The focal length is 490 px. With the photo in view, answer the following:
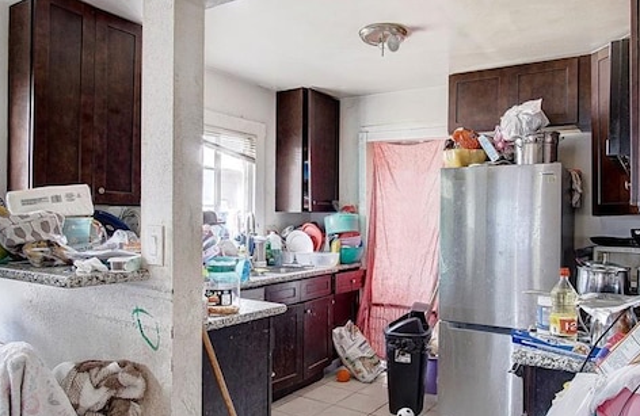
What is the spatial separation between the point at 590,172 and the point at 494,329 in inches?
51.9

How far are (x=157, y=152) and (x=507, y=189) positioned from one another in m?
2.16

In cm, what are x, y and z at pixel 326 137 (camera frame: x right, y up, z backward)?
(6, 64, -453)

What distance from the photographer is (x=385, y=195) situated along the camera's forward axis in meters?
4.58

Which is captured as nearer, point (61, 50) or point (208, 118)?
point (61, 50)

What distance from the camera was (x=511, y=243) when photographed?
2.99 metres

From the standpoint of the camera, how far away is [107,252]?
184 centimetres

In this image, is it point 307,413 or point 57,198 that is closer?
point 57,198

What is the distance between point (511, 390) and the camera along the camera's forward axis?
9.51 ft

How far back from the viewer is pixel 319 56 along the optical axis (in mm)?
3499

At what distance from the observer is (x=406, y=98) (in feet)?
14.3

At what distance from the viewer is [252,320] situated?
6.93 ft

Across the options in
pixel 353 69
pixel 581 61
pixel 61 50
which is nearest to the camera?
pixel 61 50

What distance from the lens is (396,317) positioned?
173 inches

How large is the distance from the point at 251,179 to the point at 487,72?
82.3 inches

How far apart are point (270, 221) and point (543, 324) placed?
2813mm

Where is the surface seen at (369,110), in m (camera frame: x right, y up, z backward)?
(0.46, 0.89, -4.56)

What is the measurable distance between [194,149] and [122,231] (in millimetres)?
1030

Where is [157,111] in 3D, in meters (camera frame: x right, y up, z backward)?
(-0.55, 0.33, -1.73)

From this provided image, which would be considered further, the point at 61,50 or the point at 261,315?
the point at 61,50

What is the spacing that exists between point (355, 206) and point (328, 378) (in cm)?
158

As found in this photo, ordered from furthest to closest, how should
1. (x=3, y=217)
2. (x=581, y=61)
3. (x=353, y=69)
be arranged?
(x=353, y=69)
(x=581, y=61)
(x=3, y=217)

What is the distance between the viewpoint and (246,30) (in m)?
3.07
